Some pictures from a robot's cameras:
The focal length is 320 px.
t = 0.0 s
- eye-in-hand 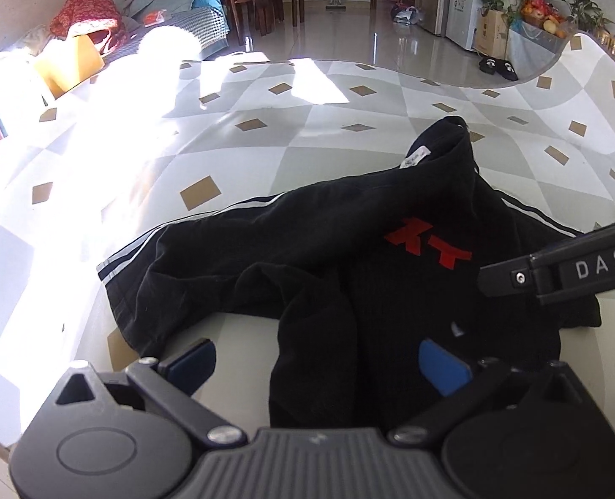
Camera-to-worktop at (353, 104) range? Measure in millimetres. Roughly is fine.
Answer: 531
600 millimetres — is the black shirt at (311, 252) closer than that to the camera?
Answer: Yep
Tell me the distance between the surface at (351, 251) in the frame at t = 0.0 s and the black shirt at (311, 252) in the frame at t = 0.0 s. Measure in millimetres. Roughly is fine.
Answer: 30
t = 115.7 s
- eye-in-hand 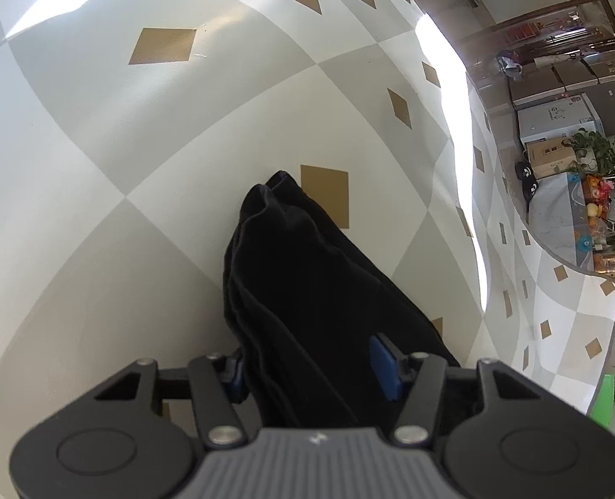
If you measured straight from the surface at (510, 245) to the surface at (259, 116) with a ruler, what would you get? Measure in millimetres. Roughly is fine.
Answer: 625
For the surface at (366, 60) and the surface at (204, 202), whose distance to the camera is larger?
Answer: surface at (366, 60)
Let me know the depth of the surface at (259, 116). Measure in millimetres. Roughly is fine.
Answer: 192
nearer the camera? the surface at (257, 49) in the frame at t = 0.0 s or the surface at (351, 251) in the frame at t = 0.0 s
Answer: surface at (351, 251) in the frame at t = 0.0 s
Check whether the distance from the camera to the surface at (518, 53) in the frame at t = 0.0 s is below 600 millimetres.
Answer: Nope
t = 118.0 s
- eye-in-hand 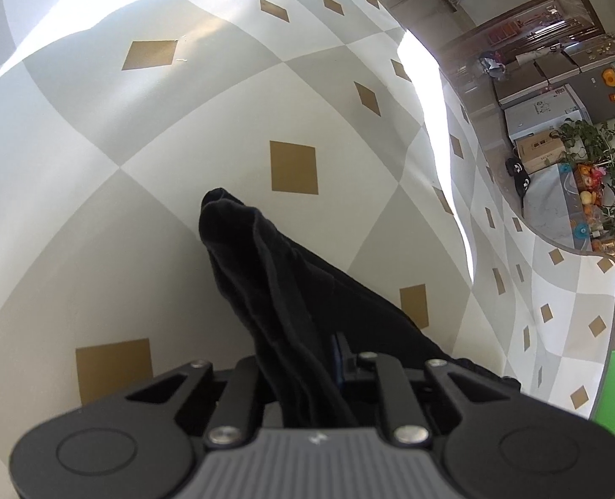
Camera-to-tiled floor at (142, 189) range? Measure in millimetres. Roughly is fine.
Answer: 167
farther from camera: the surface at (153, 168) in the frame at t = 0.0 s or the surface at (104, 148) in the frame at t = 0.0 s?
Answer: surface at (104, 148) in the frame at t = 0.0 s
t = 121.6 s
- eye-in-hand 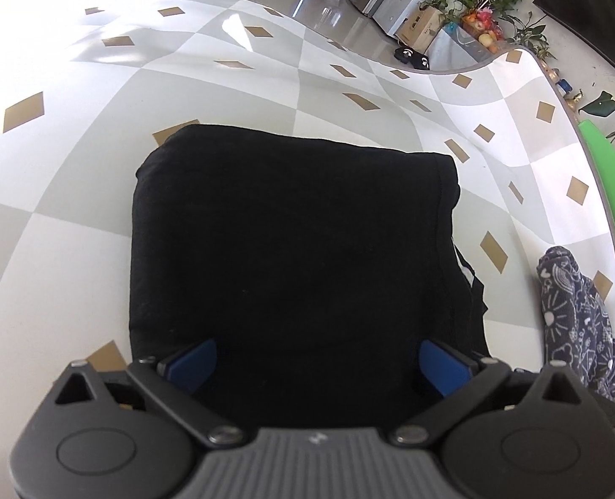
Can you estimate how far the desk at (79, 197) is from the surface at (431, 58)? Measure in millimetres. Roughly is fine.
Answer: 2143
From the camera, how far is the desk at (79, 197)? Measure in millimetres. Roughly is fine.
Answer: 165
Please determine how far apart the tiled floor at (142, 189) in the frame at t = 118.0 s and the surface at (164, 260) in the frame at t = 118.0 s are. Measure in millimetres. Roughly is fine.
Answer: 46
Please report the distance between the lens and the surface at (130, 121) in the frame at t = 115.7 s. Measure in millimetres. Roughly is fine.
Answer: 153
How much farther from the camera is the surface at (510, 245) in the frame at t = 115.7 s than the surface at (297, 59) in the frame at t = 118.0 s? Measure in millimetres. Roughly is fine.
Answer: 304
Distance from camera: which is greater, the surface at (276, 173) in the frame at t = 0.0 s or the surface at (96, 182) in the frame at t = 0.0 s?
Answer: surface at (96, 182) in the frame at t = 0.0 s
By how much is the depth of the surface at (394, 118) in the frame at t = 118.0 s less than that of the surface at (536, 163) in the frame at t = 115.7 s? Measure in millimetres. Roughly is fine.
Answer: 1307
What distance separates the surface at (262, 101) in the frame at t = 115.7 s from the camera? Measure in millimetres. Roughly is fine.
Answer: 195
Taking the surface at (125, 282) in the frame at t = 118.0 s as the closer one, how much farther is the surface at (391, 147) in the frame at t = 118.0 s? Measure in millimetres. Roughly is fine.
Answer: 192
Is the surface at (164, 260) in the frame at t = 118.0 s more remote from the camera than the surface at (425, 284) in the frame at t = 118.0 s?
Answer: Nope
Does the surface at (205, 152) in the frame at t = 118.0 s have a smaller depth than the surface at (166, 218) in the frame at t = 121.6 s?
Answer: Nope
